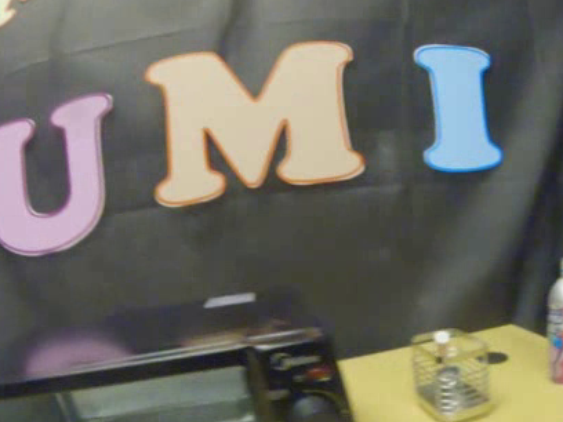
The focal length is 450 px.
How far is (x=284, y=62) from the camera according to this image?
815 millimetres

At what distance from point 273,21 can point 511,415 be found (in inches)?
33.94

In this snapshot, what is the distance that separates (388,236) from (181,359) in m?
0.614

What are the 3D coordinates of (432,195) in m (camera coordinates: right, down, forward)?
(0.282, -0.041, 0.834)

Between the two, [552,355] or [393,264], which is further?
[393,264]

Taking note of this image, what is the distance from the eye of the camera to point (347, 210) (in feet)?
2.677

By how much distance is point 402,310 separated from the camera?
0.818 m

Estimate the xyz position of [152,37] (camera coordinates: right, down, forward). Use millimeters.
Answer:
(-270, -398, 794)

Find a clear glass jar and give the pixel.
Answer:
(453, 374)

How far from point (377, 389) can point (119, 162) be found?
0.619 metres

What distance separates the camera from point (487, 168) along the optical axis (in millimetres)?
850

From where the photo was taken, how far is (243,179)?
0.799 metres

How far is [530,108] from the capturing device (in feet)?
2.816

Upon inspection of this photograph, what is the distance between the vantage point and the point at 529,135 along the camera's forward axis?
85.1 cm

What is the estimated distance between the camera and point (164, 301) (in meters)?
0.773

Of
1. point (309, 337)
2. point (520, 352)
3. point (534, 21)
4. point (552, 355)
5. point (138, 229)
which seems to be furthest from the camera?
point (534, 21)

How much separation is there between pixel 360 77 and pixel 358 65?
31 mm
